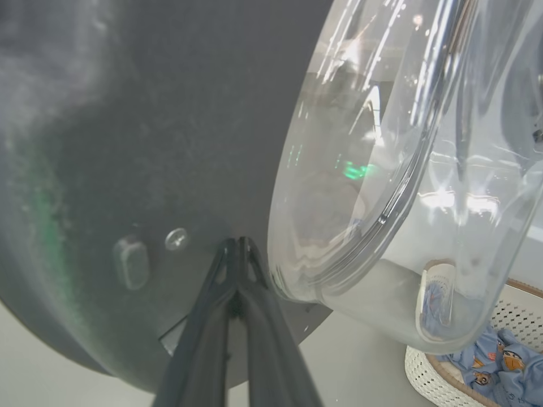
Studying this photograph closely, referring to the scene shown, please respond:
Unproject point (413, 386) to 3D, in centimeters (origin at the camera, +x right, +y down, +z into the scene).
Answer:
(22.6, 29.4, 47.3)

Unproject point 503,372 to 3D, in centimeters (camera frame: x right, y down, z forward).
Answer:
(35.2, 25.7, 45.0)

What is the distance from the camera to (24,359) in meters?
0.485

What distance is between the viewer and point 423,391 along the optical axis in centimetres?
45.5

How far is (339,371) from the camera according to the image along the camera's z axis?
512mm

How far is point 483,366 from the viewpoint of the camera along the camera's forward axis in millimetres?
472

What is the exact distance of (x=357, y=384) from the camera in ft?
1.639

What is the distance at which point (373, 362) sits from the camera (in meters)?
0.523

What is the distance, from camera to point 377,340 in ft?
1.800

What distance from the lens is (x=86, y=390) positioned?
18.20 inches

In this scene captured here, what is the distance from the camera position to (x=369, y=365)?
520mm
